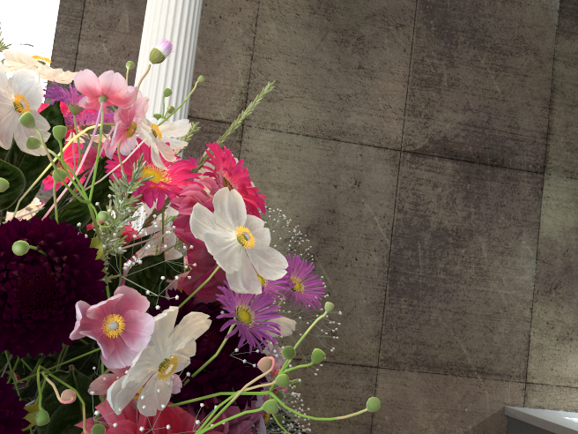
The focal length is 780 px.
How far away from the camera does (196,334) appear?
0.45 meters

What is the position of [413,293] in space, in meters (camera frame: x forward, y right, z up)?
(3.61, 0.58, -0.35)

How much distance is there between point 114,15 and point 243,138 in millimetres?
777

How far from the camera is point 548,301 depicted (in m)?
3.73

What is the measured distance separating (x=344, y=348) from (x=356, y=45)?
1.41m

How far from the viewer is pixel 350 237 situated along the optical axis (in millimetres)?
3578

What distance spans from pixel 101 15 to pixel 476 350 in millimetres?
2282

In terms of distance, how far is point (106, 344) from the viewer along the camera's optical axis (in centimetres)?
40

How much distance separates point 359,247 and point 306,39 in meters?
0.99

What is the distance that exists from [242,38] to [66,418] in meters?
3.22

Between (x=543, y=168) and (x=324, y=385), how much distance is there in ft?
4.90

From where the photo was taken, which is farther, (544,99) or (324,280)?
(544,99)

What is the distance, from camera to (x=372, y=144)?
143 inches

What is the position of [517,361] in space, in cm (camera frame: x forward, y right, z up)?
(368, 108, -68)

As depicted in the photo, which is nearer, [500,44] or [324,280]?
[324,280]

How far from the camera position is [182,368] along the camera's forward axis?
457mm

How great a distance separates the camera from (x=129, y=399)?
428 mm

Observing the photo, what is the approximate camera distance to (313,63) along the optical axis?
3.61 m

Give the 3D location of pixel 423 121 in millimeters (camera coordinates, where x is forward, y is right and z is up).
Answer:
(3686, 637, 453)

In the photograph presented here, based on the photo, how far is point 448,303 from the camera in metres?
3.64
